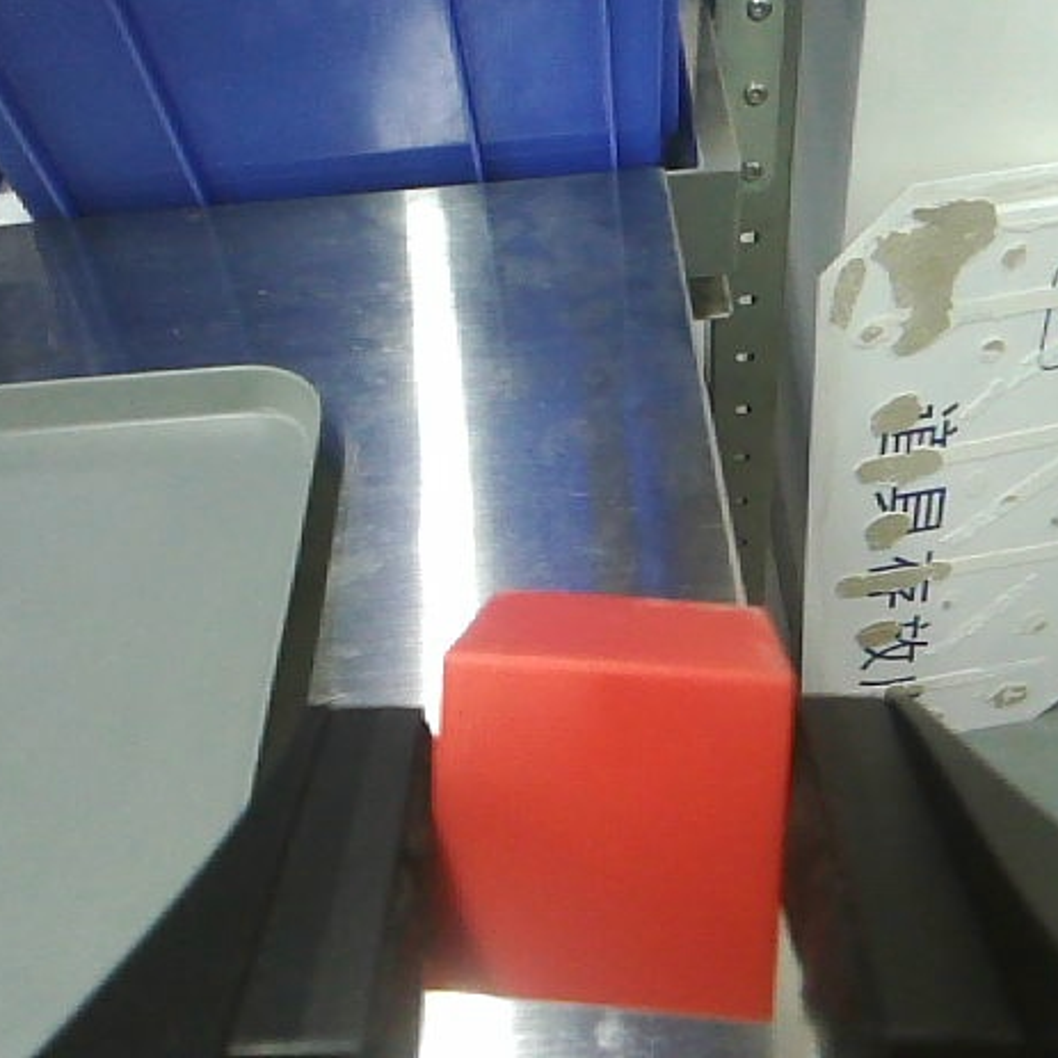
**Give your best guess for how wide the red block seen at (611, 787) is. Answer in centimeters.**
about 3.1 centimeters

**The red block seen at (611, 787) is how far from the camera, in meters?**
about 0.101 meters

